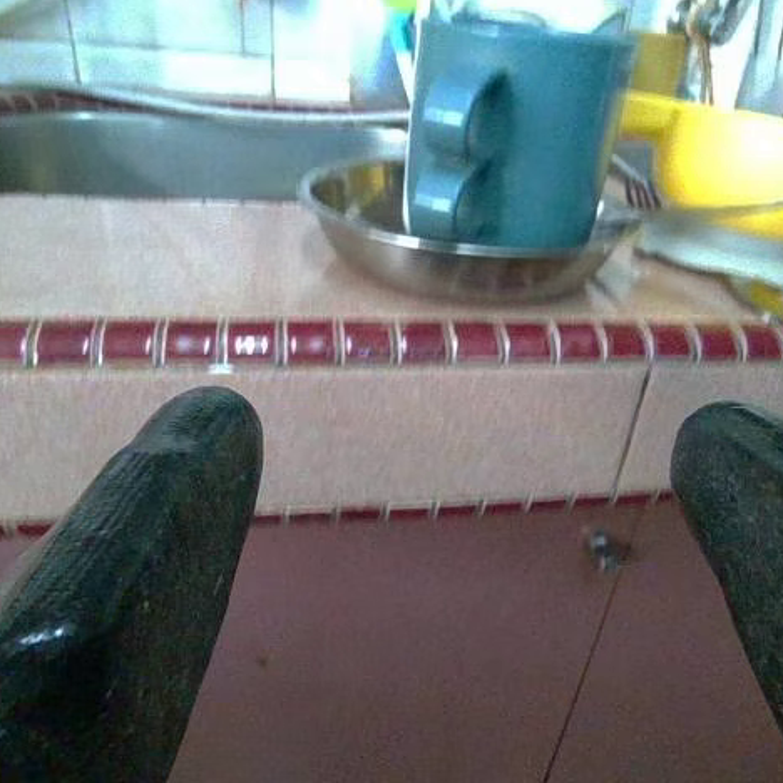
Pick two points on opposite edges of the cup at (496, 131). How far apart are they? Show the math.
Real size ≈ 7.5 cm
Edges: (410, 115), (609, 152)
Apparent size = √((609 − 410)² + (152 − 115)²) = 202 px
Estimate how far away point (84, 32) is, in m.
0.650
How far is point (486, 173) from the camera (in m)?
0.240
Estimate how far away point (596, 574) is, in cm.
40.9
